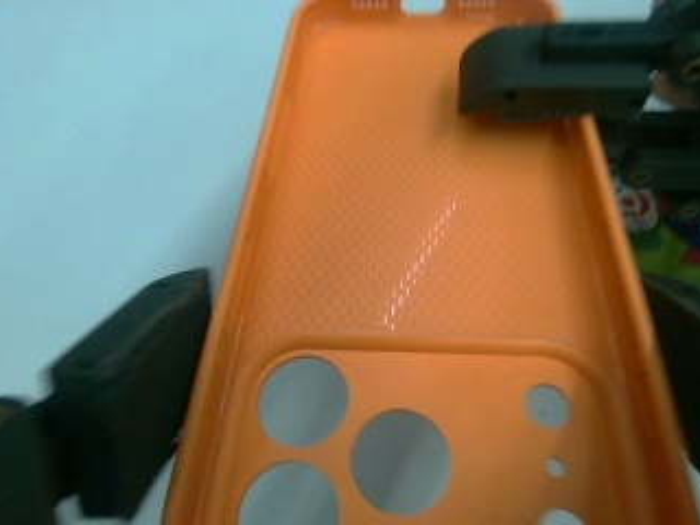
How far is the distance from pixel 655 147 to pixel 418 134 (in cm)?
6.1

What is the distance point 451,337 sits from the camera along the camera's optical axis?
8.3cm

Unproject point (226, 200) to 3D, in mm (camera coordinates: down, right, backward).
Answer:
(-29, -56, -220)

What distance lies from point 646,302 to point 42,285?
0.216m

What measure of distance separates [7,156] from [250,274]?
209mm

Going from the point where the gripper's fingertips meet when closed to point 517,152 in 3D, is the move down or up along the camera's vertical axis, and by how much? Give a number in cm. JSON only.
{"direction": "up", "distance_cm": 3.1}

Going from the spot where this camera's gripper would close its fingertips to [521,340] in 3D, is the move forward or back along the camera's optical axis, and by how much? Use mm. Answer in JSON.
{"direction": "back", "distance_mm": 31}

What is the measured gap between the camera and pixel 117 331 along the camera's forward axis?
0.071 m

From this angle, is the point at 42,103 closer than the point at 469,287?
No

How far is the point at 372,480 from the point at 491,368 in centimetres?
10.5

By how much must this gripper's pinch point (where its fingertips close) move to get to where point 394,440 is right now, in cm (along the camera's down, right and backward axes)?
(5.7, 0.2, -5.8)

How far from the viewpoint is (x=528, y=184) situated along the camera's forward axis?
0.319ft

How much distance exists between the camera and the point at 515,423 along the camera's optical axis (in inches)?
2.97

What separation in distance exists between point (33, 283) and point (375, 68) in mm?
169

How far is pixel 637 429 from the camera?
0.073 metres

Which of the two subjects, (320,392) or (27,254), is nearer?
(320,392)

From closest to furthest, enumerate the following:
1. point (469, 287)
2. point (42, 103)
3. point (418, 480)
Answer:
point (469, 287) → point (418, 480) → point (42, 103)

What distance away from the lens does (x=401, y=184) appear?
99 mm

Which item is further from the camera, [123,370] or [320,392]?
[320,392]

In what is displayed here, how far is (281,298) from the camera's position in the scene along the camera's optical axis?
0.293ft

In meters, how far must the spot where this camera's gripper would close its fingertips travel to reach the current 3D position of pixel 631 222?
0.140

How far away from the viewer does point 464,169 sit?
0.328ft

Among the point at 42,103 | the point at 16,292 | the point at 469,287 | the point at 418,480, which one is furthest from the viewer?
the point at 42,103

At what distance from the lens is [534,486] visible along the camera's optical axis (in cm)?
7.1

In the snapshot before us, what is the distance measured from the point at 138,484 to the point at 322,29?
120 millimetres

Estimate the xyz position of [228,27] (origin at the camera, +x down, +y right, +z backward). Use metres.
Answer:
(-0.136, -0.070, -0.277)

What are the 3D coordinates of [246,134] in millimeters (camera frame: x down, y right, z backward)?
(-64, -51, -239)
